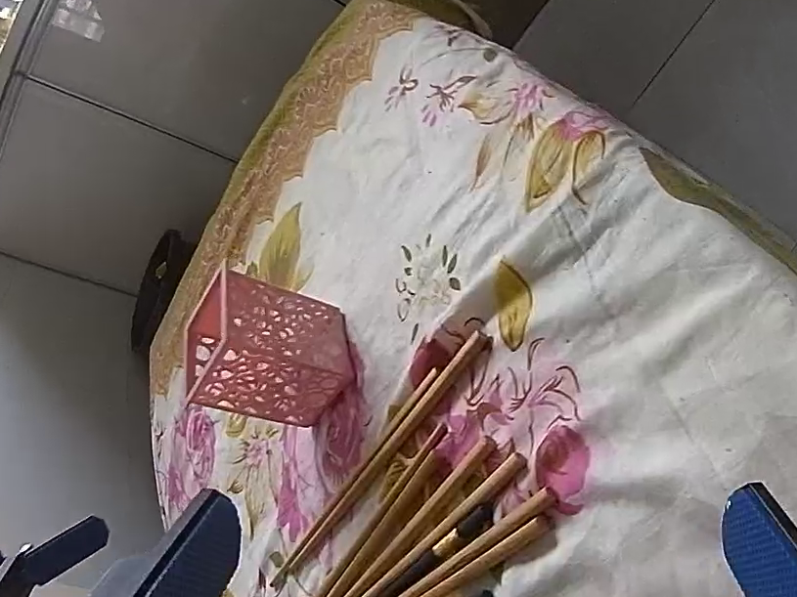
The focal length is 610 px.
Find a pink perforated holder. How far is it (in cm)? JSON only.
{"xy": [267, 350], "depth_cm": 36.8}
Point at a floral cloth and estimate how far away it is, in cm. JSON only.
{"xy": [420, 183], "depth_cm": 41.8}
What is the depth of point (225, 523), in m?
0.107
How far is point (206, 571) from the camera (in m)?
0.097
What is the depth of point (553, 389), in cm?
28.3
